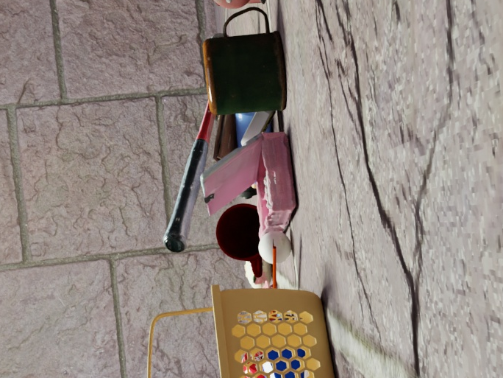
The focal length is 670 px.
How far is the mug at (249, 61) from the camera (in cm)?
72.6
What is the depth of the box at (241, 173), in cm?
83.0
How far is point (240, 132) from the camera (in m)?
0.91
